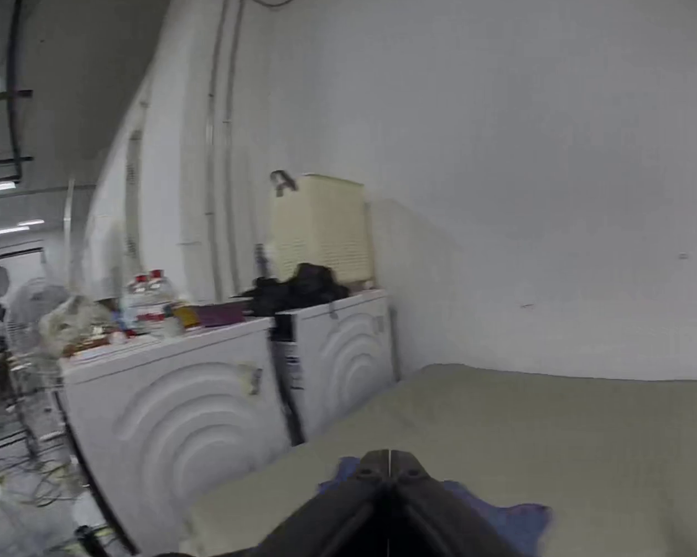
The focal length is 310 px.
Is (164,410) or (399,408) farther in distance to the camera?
(399,408)

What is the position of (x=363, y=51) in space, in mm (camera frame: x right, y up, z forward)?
(38, 1269, 1469)

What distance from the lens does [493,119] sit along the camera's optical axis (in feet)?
3.654

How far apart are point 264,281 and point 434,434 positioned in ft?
2.576

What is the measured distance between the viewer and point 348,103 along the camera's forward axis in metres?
1.549

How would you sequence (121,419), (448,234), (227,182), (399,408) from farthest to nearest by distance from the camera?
(227,182) > (448,234) > (399,408) > (121,419)

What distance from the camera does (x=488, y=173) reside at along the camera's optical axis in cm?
115.5

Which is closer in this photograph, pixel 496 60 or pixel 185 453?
pixel 185 453

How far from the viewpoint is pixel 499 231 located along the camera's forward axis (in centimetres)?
114.9

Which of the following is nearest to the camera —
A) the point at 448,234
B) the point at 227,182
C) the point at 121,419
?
the point at 121,419

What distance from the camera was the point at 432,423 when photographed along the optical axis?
2.569 ft

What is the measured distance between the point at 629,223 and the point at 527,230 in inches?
16.05

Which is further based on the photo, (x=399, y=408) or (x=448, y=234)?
(x=448, y=234)

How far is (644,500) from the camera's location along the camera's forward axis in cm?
28.2

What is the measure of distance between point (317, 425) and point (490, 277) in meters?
0.874

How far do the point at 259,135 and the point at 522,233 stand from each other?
5.434 feet

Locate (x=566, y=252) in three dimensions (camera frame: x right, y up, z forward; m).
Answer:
(0.803, 0.123, 0.986)

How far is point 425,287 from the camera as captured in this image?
54.02 inches

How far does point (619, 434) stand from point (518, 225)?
2.749 feet

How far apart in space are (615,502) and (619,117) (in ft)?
4.160

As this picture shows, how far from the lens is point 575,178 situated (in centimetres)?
94.1

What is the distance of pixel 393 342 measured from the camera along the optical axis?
4.911 feet

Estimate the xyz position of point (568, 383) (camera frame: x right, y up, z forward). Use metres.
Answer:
(0.785, -0.358, 0.888)
